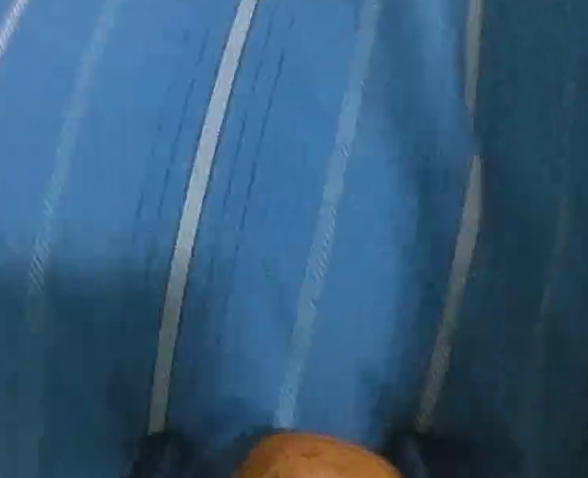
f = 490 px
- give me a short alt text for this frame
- Wrist camera view of blue fabric
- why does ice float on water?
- Ice is less dense than liquid water, so it floats.
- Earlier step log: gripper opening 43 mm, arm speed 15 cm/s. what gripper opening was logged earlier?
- 43 mm
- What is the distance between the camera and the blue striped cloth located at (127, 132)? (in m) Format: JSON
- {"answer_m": 0.117}
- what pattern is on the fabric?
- Pale stripes
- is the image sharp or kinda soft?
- Soft and slightly blurry
